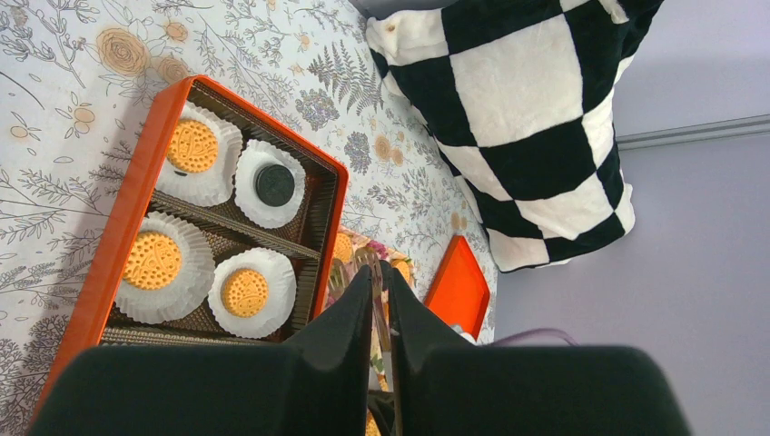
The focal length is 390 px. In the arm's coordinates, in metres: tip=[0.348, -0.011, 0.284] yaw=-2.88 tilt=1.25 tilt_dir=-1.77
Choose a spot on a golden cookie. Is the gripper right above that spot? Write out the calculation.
Golden cookie: pixel (153, 263)
Going straight down, the gripper lands at: (120, 273)
Gap right in the picture ≈ 0.025 m
Gap up in the picture ≈ 0.009 m
Picture right, in the arm's axes = (cos(yaw), sin(yaw)) = (cos(-2.88), sin(-2.88)) = (-0.966, -0.259)
Picture up, in the arm's axes = (-sin(yaw), cos(yaw)) = (0.259, -0.966)
Move = gap right × picture right + gap up × picture up = 0.025 × (-0.966, -0.259) + 0.009 × (0.259, -0.966) = (-0.022, -0.015) m
New position = tip + move = (0.348, -0.011) + (-0.022, -0.015) = (0.326, -0.026) m
Distance to move = √((-0.022)² + (-0.015)²) = 0.027 m
Lined up (within 0.02 m)? 0.027 ≥ 0.02, so no
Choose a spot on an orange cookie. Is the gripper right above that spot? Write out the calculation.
Orange cookie: pixel (244, 292)
Going straight down, the gripper lands at: (120, 273)
Gap right in the picture ≈ 0.112 m
Gap up in the picture ≈ -0.018 m
Picture right, in the arm's axes = (cos(yaw), sin(yaw)) = (cos(-2.88), sin(-2.88)) = (-0.966, -0.259)
Picture up, in the arm's axes = (-sin(yaw), cos(yaw)) = (0.259, -0.966)
Move = gap right × picture right + gap up × picture up = 0.112 × (-0.966, -0.259) + (-0.018) × (0.259, -0.966) = (-0.113, -0.012) m
New position = tip + move = (0.348, -0.011) + (-0.113, -0.012) = (0.235, -0.023) m
Distance to move = √((-0.113)² + (-0.012)²) = 0.114 m
Lined up (within 0.02 m)? 0.114 ≥ 0.02, so no
